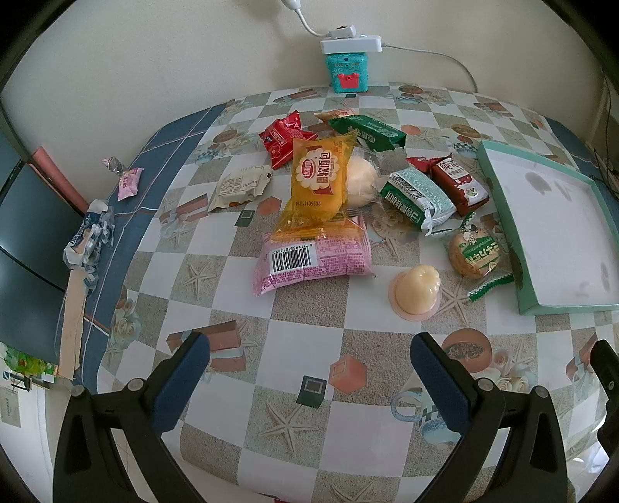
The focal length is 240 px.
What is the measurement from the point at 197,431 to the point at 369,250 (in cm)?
23.7

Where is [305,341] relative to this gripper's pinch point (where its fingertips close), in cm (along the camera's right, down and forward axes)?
(-0.2, 2.9, 6.5)

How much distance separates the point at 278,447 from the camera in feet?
0.50

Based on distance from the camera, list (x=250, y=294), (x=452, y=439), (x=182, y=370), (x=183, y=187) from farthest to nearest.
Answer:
1. (x=183, y=187)
2. (x=250, y=294)
3. (x=452, y=439)
4. (x=182, y=370)

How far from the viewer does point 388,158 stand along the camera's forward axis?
0.905ft

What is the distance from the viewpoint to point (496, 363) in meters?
0.15

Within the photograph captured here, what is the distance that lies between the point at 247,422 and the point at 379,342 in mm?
133

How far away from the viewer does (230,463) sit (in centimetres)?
15.0

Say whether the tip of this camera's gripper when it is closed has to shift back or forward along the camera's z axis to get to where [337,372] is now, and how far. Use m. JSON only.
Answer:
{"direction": "forward", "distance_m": 0.047}

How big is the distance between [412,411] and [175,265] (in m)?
0.30

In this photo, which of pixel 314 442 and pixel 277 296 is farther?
pixel 277 296

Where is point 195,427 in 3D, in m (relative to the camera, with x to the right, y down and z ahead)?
(-0.108, 0.155, 0.170)

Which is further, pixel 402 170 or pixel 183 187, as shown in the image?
pixel 183 187

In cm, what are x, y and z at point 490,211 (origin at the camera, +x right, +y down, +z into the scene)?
(21.2, -6.3, 21.2)

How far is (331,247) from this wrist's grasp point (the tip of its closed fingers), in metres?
0.08

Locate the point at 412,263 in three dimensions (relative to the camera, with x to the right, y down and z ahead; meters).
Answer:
(0.098, -0.002, 0.208)

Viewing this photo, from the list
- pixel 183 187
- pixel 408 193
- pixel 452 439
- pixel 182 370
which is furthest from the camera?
pixel 183 187

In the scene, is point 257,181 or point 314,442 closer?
point 314,442

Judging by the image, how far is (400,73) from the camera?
0.37 metres

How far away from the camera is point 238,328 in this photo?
0.21m

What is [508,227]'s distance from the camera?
0.18 metres

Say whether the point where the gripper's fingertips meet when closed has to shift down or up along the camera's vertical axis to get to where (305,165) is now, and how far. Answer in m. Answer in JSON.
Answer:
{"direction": "up", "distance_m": 0.118}

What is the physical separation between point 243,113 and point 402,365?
53.4 cm

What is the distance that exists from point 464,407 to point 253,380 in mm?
173

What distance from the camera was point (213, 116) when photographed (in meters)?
0.46

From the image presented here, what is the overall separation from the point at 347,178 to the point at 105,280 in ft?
1.32

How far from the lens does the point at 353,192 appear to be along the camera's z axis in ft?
0.73
